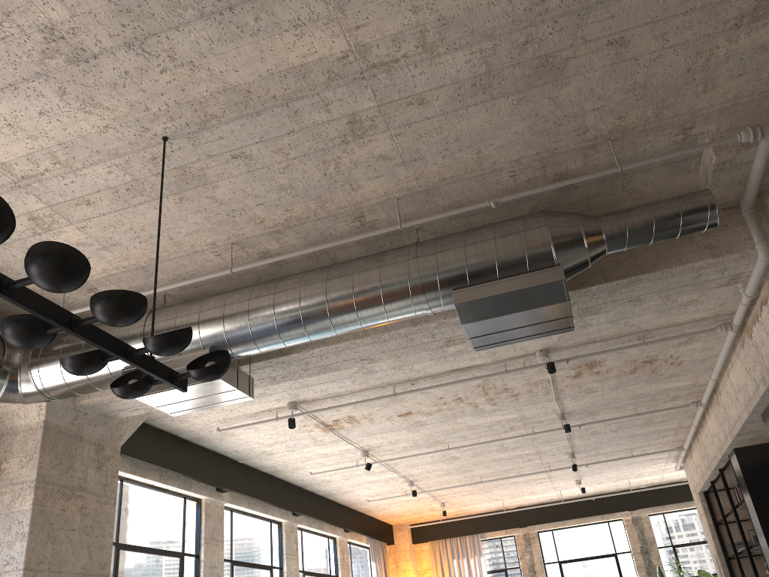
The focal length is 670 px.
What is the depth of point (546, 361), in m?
6.179
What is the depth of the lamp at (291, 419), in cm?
679.5
